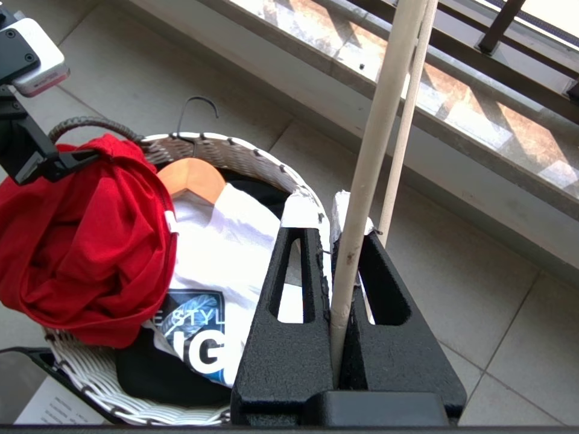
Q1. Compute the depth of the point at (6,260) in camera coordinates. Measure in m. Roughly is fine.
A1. about 0.40 meters

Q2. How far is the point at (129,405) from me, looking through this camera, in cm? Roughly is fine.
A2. about 44 centimeters

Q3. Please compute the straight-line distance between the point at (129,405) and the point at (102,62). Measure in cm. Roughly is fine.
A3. about 82 centimeters

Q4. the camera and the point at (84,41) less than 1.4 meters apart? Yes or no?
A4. yes

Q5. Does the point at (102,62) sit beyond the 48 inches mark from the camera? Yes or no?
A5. no

